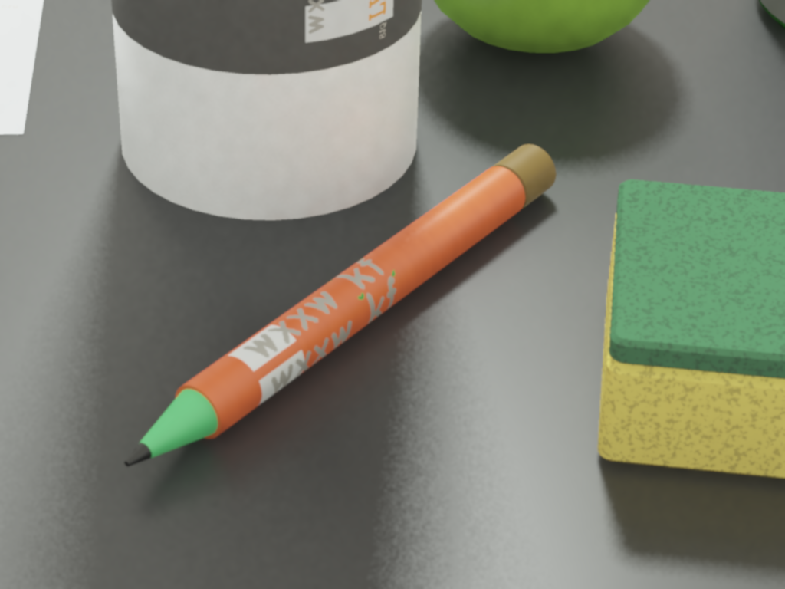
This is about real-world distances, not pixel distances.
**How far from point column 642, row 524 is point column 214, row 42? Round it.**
15 cm

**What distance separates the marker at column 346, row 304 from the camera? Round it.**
41 cm

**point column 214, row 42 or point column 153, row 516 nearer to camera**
Point column 153, row 516

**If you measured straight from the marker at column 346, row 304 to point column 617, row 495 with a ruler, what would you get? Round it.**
7 cm

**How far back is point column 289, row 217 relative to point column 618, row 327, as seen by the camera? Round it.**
9 cm

